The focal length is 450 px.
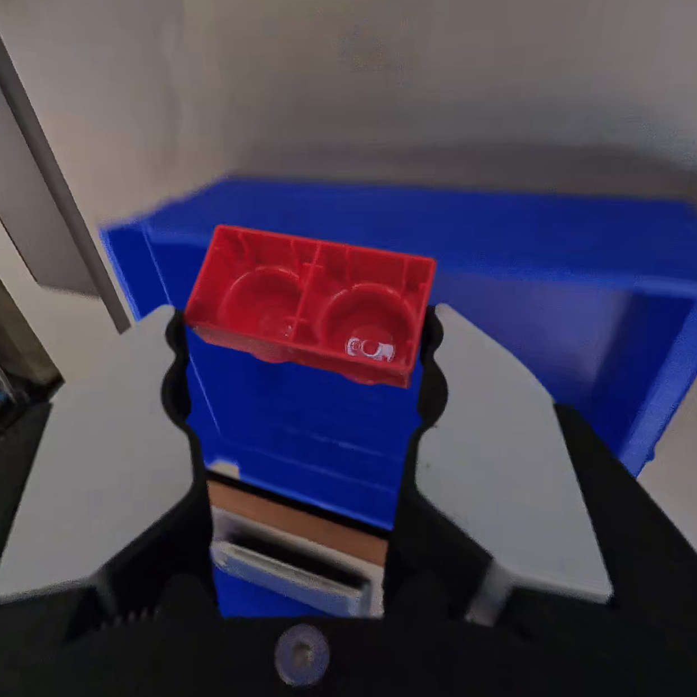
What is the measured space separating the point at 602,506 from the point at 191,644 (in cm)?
6.1

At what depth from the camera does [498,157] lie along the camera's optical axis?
24.1cm

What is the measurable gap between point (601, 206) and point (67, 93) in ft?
1.13

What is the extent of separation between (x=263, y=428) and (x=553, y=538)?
32.7 centimetres

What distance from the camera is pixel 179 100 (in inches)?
10.83

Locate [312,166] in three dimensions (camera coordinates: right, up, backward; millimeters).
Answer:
(-24, 113, -277)

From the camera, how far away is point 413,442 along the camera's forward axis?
8.2 centimetres

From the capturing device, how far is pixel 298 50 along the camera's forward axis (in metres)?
0.24

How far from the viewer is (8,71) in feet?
0.99

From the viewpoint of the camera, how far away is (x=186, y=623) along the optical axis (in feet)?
0.17

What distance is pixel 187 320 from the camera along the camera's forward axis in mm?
120

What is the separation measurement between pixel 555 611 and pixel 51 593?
64 mm

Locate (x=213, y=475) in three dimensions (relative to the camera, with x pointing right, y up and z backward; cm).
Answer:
(-20.0, -18.3, -64.8)

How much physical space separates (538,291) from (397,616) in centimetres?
25.7

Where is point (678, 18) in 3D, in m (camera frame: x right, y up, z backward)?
(0.128, 0.131, -0.188)

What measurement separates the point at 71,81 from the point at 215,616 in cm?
36.4

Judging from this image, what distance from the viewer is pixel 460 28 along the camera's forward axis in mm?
210

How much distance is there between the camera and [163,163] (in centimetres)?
31.0
